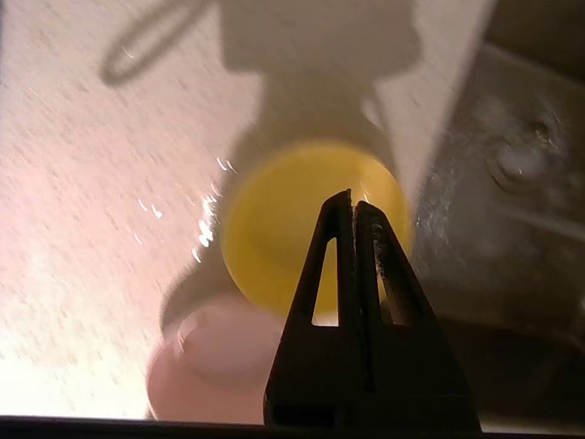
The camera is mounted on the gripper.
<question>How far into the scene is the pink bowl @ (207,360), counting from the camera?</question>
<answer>30.0 centimeters.</answer>
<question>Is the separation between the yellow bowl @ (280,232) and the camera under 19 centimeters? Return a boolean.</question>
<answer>False</answer>
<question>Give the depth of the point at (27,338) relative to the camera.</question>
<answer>29.7 centimeters.</answer>
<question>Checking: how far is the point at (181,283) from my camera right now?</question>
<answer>30.1 centimeters.</answer>
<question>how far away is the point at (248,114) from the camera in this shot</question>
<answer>27.2 centimeters.</answer>
